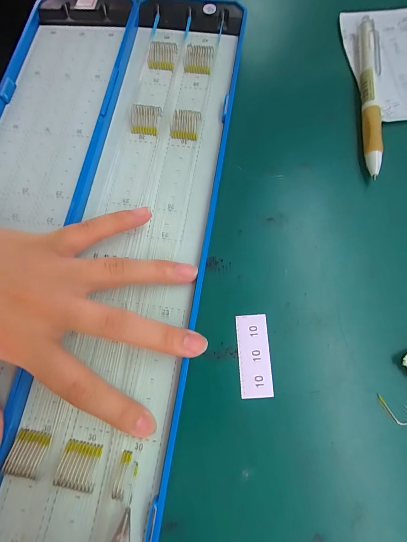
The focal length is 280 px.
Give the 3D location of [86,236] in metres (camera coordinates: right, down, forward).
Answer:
(-0.067, -0.020, 0.161)

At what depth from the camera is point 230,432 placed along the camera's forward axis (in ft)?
0.504

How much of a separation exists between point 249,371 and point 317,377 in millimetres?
39

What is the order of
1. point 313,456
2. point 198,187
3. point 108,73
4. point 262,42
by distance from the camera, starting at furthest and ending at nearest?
1. point 262,42
2. point 108,73
3. point 198,187
4. point 313,456

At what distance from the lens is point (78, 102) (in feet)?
0.685

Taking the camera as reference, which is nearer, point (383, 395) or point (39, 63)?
point (383, 395)

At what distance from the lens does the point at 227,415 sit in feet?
0.513

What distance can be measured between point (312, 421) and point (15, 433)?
0.525 feet

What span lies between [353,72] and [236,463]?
0.284 meters

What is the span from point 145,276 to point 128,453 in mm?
93

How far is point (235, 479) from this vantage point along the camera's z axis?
5.83 inches

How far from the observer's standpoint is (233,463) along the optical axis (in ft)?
0.493

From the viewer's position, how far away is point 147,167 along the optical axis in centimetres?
19.2

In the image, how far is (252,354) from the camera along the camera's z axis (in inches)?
6.47

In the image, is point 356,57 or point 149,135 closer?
point 149,135

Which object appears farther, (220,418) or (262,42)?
(262,42)

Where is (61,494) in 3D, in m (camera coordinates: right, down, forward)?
(-0.072, 0.113, 0.142)

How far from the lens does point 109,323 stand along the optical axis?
0.132m

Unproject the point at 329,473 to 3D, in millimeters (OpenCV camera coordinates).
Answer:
(65, 106, 147)

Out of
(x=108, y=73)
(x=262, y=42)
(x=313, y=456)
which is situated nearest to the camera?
(x=313, y=456)

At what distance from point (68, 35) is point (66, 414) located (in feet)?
0.945

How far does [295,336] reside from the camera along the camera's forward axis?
0.166 meters

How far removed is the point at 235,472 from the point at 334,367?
0.078 metres
